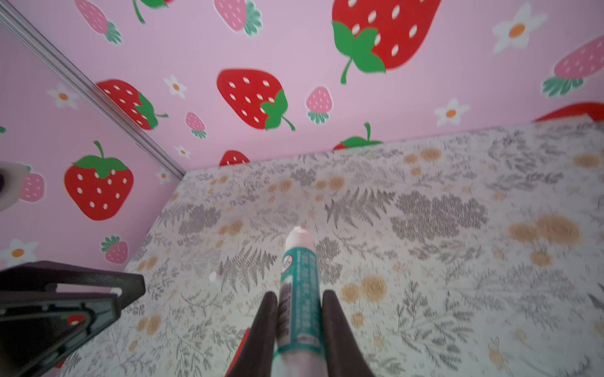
Question: what is the distance from camera to the surface at column 238, row 166 minus the distance to the surface at column 109, row 26
Use a full sentence.
Answer: The depth of the surface at column 238, row 166 exceeds that of the surface at column 109, row 26 by 9.6 in.

Question: Give me the direct distance from the surface at column 438, row 254 to the surface at column 305, row 153. Use a full sentence.
Answer: The 3D distance between the surface at column 438, row 254 and the surface at column 305, row 153 comes to 15.7 in.

Question: In the actual world, the surface at column 198, row 78 is how far from the surface at column 548, row 214? Use a full sentence.
Answer: The real-world distance between the surface at column 198, row 78 and the surface at column 548, row 214 is approximately 28.9 in.

Question: Which would the camera see as farther away: the surface at column 198, row 78 or the surface at column 548, row 214? Use a full sentence.
Answer: Of the surface at column 198, row 78 and the surface at column 548, row 214, the more distant from the viewpoint is the surface at column 198, row 78.

